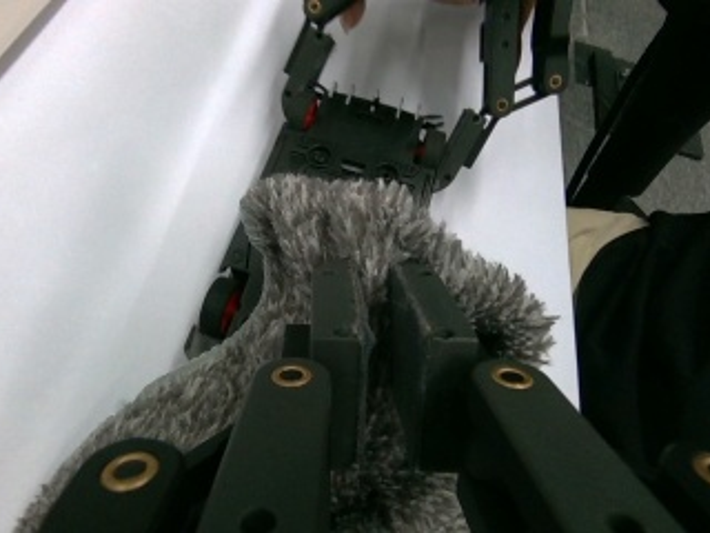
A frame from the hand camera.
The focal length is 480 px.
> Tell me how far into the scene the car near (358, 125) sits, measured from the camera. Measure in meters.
About 0.206 meters from the camera.
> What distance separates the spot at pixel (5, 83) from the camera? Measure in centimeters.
Maybe 21.5 centimeters.
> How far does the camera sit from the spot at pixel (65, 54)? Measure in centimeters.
About 22.8 centimeters from the camera.
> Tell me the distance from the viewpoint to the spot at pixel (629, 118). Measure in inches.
Around 18.2 inches.
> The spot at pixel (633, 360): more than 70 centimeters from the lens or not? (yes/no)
No.
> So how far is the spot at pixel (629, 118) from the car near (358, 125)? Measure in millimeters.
Approximately 369 millimeters.
